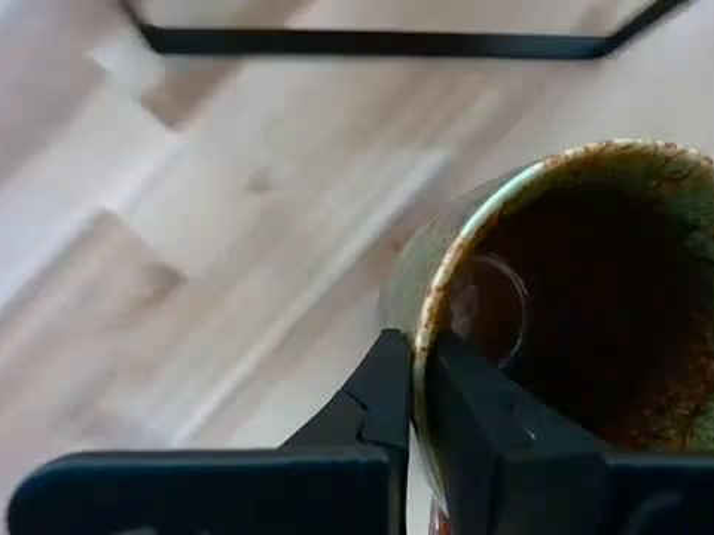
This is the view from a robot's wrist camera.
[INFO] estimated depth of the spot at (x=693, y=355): 13cm
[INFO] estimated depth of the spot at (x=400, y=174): 21cm
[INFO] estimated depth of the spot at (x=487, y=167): 22cm
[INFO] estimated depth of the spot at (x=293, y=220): 21cm
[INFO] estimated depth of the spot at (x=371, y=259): 21cm
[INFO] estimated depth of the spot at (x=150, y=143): 20cm
